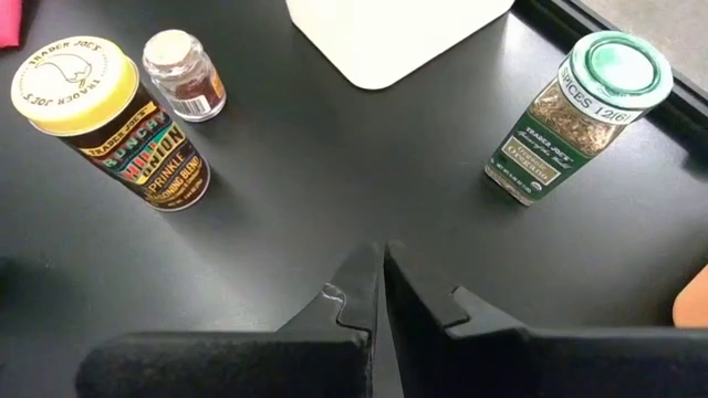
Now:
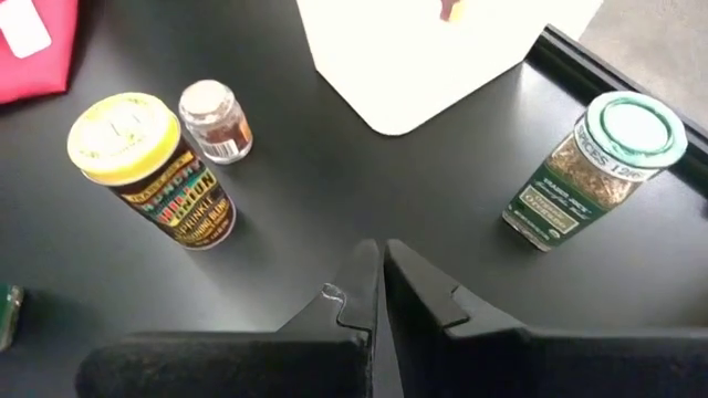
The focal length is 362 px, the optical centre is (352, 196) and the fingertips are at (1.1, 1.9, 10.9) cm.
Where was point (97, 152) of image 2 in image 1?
[44, 98]
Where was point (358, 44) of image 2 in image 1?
out of view
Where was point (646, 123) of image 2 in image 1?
[632, 60]
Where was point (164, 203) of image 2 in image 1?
[128, 159]
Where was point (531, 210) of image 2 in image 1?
[514, 162]
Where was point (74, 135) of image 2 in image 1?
[18, 81]
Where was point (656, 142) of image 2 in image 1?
[642, 80]
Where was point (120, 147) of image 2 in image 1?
[69, 93]
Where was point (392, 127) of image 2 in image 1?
[372, 81]
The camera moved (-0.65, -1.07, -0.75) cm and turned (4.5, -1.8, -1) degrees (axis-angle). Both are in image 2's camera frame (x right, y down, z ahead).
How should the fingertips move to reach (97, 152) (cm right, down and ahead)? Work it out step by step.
Same point in image 1: (44, 98)
Lens distortion: small
Without the rotation = (44, 98) rotated by (-4.5, 1.8, 1) degrees = (70, 125)
Disparity in x = 70 - 97 = -27 px
Pixels from centre = 70 - 352 = -282 px
Depth = (focal length · move right - pixels from centre · move ahead) / disparity = (362 · (-0.65) - (-282) · (-0.75)) / (-27) = (-235.3 - 211.5) / (-27) = -446.8 / (-27) = 16.5 cm
Right of the camera ≈ -11.8 cm
Down from the camera ≈ -2.1 cm
From the fingertips = (right, down, depth) - fingertips = (-11.8, -2.1, 16.5) - (1.1, 1.9, 10.9) = (-12.9, -4.0, 5.6) cm
Between the fingers? no
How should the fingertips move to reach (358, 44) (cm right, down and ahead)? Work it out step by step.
Same point in image 1: out of view, so can't triangulate
Estimated depth ≈ 23.3 cm
Right of the camera = (x - centre x) · depth / focal length = (358 - 352) · 23.3 / 362 = 0.4 cm
Down from the camera = (y - centre y) · depth / focal length = (44 - 196) · 23.3 / 362 = -9.8 cm
From the fingertips = (right, down, depth) - fingertips = (0.4, -9.8, 23.3) - (1.1, 1.9, 10.9) = (-0.7, -11.7, 12.4) cm
Between the fingers? no
